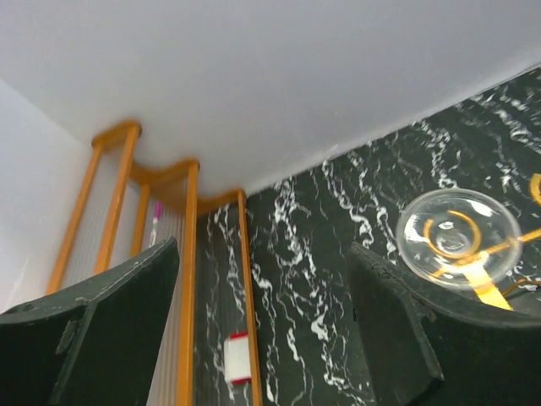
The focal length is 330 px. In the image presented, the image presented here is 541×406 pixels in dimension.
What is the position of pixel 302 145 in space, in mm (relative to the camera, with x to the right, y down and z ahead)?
(84, -133, 735)

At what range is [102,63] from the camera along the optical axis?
0.538 meters

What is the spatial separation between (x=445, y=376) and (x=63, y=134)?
2.250ft

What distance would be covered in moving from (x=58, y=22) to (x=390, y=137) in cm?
63.0

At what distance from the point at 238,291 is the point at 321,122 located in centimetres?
38.8

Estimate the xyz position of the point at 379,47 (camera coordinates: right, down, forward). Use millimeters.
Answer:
(210, -287, 600)

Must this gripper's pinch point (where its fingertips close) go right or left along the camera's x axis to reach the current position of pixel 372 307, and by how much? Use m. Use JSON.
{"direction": "right", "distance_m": 0.038}

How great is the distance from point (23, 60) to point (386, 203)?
0.657m

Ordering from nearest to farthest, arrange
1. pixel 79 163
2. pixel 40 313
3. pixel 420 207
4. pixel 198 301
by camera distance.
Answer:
pixel 40 313 → pixel 420 207 → pixel 79 163 → pixel 198 301

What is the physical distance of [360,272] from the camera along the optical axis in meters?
0.125

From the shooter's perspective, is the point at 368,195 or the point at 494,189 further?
the point at 368,195

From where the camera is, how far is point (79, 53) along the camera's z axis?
518 mm

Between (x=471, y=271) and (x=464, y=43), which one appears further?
(x=464, y=43)

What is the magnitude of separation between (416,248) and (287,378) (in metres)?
0.408

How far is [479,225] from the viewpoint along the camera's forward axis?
21.1 cm

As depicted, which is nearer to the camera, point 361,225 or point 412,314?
point 412,314

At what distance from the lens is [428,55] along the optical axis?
24.59 inches

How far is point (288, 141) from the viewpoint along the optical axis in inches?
28.49

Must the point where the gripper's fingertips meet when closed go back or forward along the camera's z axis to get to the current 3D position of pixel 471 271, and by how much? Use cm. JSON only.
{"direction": "forward", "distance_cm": 5.6}

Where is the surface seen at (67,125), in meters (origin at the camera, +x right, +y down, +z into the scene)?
(-0.361, -0.146, 0.601)

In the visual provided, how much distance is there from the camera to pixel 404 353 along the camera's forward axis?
8.6 cm

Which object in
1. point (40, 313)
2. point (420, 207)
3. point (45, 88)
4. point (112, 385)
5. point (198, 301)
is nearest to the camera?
point (40, 313)

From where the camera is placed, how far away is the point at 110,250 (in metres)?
0.444

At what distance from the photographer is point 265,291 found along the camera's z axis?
0.636 meters

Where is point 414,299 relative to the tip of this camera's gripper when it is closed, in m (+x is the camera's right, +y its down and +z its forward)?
(0.039, 0.005, -0.068)

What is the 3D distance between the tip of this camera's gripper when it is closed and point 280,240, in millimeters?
538

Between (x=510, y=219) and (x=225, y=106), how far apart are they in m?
0.530
